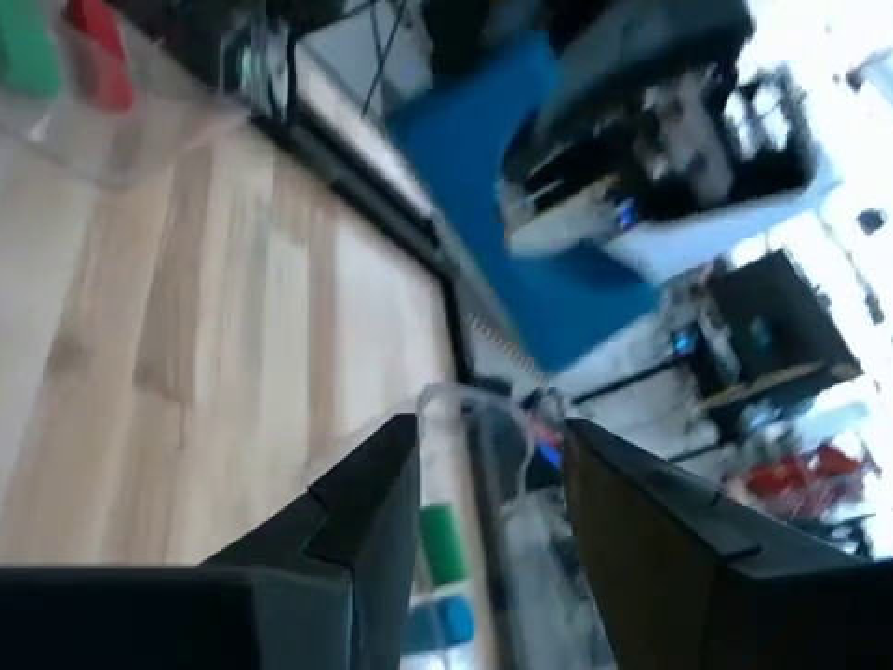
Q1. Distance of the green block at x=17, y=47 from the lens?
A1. 0.275 m.

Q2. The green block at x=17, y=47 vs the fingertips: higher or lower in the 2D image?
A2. Higher.

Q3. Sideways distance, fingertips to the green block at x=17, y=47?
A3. Left 0.209 m.

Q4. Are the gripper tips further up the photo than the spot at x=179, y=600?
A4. Yes.

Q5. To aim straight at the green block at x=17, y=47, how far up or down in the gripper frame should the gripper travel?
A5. Up 0.085 m.

